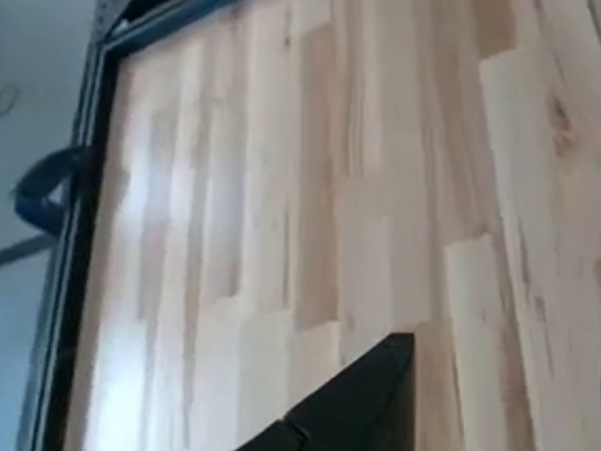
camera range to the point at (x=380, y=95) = 22in
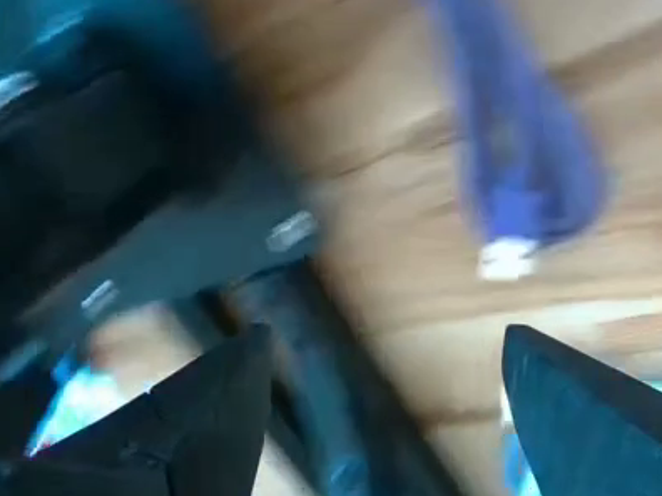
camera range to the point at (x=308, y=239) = 7in
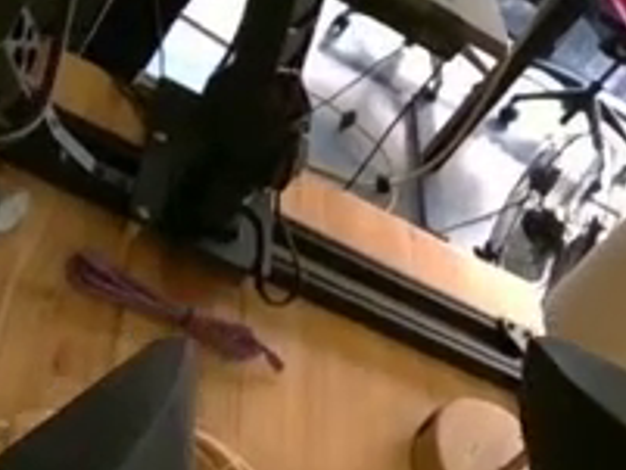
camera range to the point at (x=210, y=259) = 33in
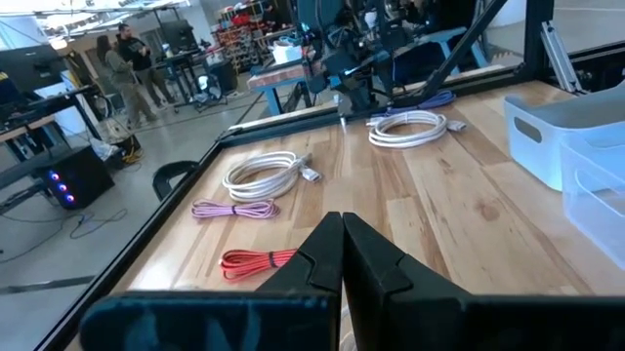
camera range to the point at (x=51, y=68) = 139in
